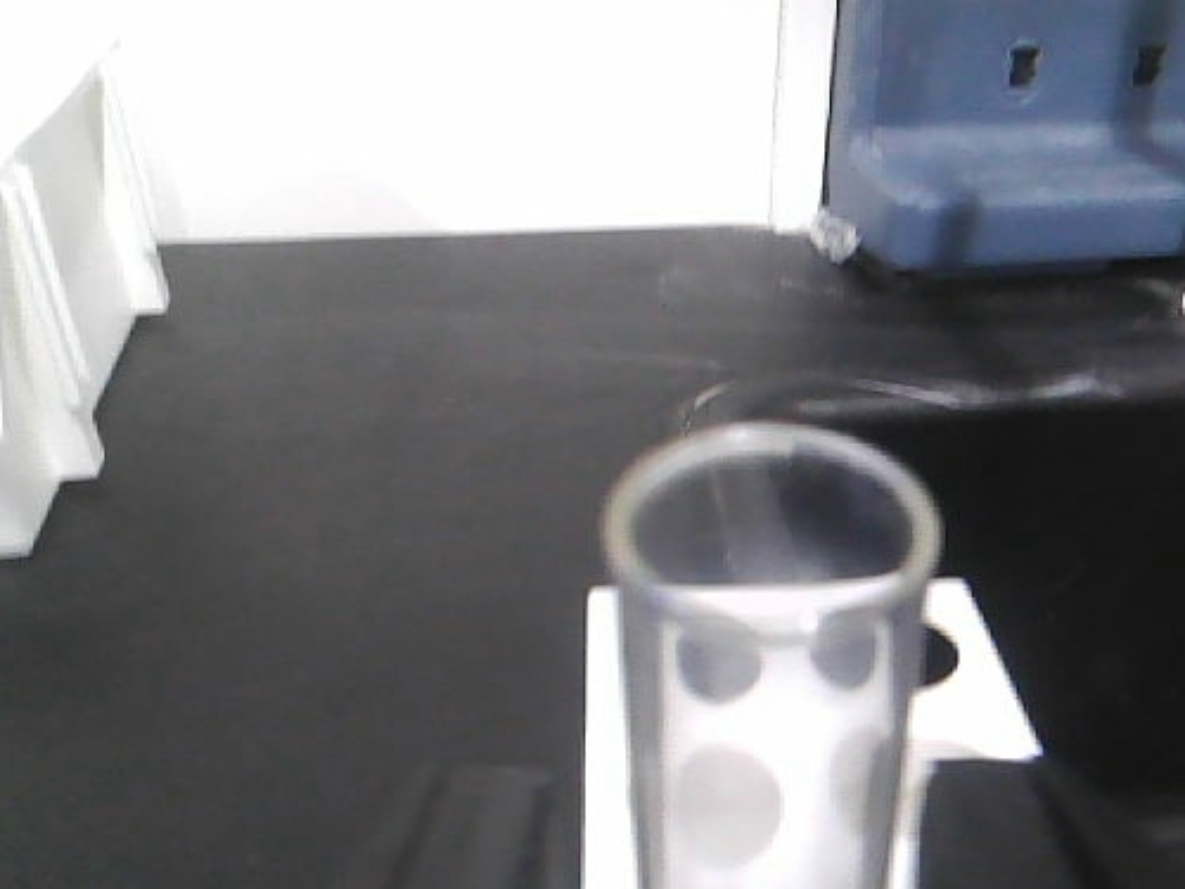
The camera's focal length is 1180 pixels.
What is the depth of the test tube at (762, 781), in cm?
10.6
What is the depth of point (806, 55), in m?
0.575
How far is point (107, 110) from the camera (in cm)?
45.2
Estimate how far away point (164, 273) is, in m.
0.549
